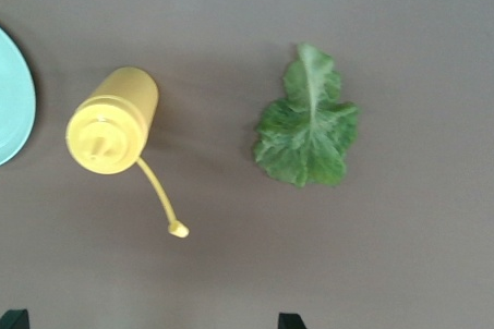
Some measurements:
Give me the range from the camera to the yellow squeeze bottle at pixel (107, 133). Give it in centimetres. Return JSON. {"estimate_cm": 33.3}
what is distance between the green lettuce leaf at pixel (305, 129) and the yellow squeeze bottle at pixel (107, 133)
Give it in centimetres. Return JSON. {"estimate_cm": 24.8}
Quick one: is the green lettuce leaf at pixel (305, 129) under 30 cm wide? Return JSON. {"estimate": true}
